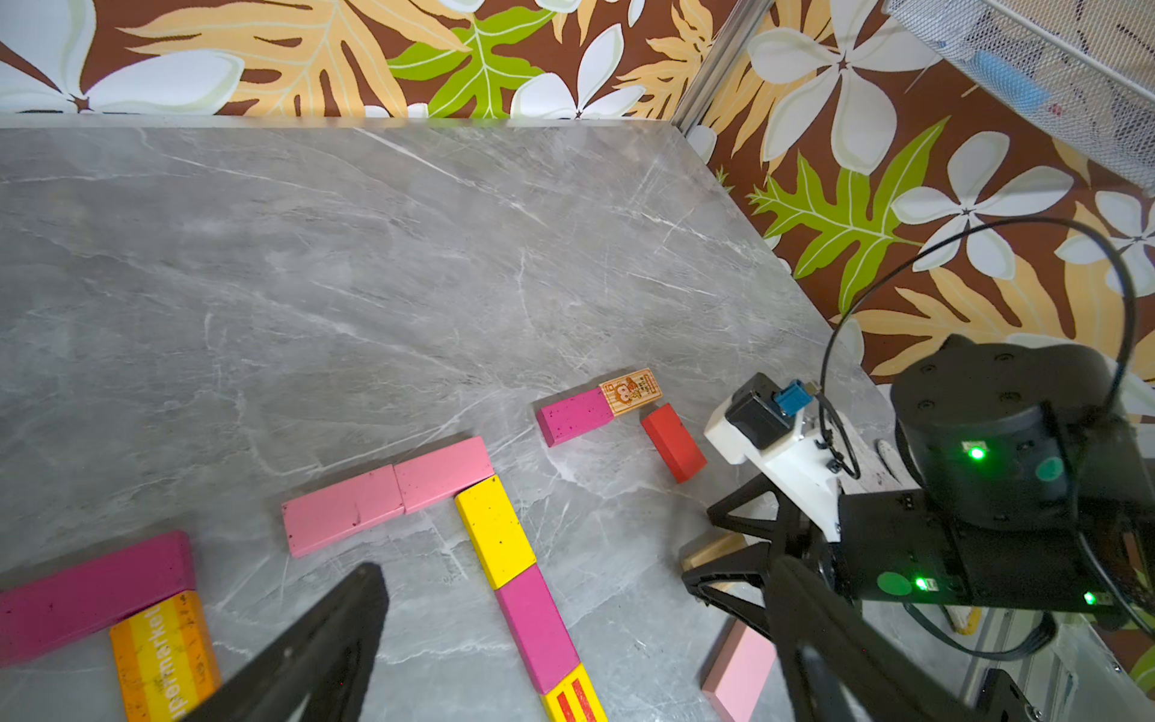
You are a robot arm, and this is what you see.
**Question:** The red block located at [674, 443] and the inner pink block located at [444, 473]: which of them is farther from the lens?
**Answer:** Looks like the red block.

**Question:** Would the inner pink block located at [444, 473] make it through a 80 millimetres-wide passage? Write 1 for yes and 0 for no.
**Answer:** 1

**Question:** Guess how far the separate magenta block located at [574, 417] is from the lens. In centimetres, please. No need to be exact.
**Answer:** Maybe 33 centimetres.

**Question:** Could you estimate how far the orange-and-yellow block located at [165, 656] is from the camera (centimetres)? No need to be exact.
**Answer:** 19 centimetres or so.

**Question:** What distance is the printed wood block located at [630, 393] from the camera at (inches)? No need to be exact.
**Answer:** Estimated at 14 inches.

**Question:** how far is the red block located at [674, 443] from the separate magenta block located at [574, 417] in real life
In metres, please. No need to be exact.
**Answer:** roughly 0.10 metres

